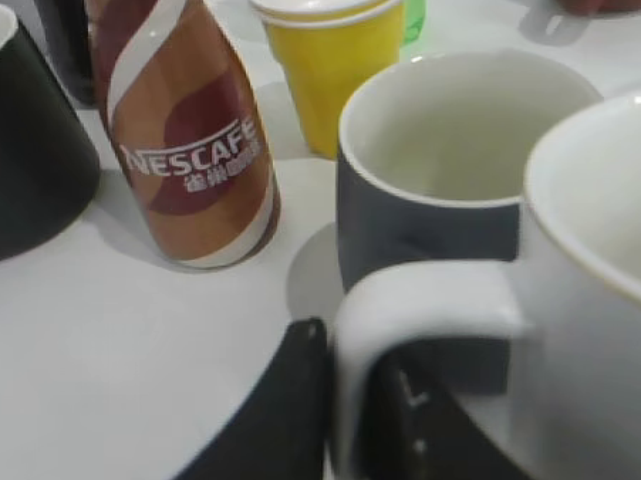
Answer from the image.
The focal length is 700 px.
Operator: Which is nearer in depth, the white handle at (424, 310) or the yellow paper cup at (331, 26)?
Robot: the white handle
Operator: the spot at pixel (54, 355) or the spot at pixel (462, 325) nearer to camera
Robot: the spot at pixel (462, 325)
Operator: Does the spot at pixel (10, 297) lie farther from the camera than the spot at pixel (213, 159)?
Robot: yes
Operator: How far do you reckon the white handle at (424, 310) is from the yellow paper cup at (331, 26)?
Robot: about 19.9 cm
